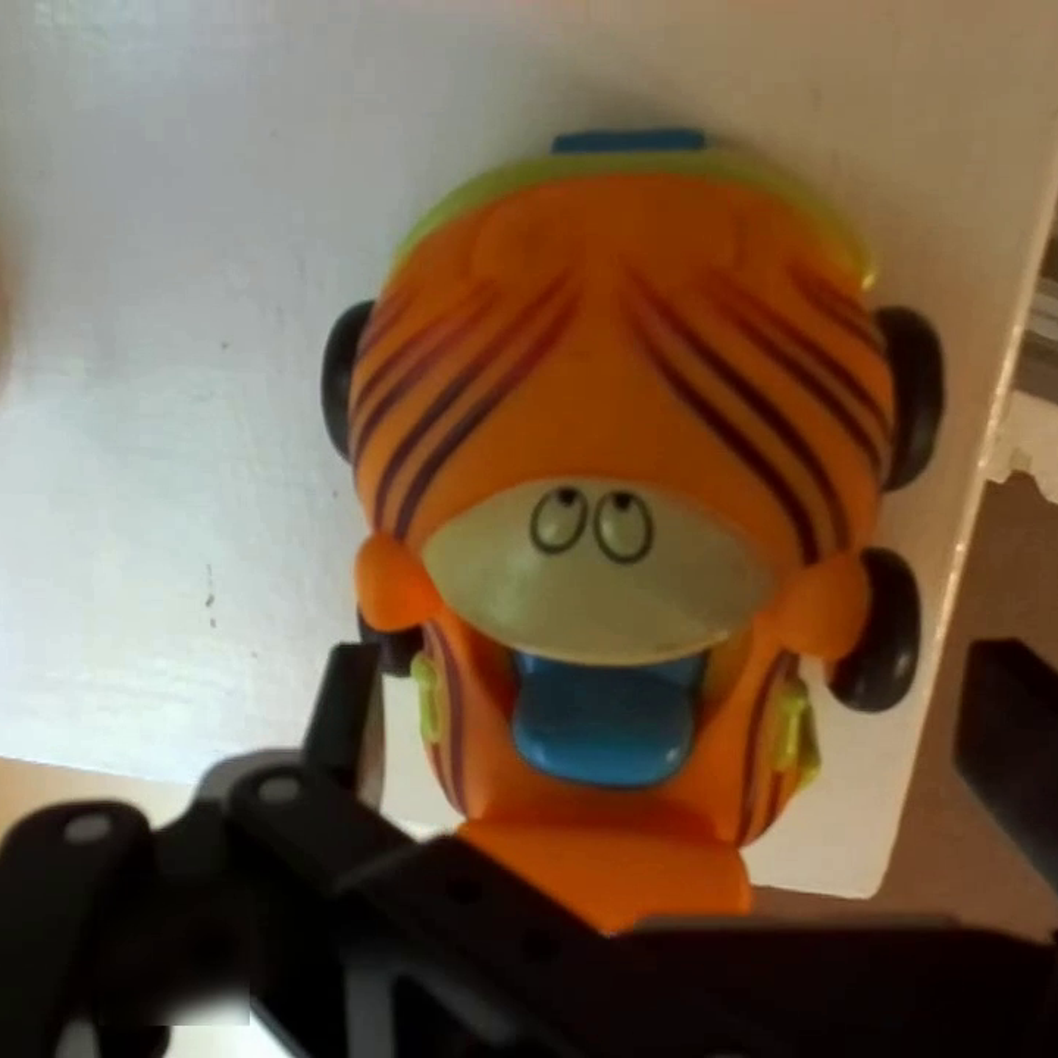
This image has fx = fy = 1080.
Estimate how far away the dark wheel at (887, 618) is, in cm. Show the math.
Physical span ≈ 2.7 cm
Opposite edges: (862, 710), (904, 560)
Span in the image = √((904 − 862)² + (710 − 560)²) = 156 px
Depth = focal length × physical span / span in the image = 1080 × 2.7 / 156 = 18.7 cm
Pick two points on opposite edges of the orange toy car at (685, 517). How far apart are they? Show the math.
Physical span ≈ 8.5 cm
Opposite edges: (356, 575), (910, 478)
Span in the image = √((910 − 356)² + (575 − 478)²) = 562 px
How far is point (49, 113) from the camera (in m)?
0.195
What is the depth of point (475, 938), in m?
0.086
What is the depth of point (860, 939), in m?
0.094
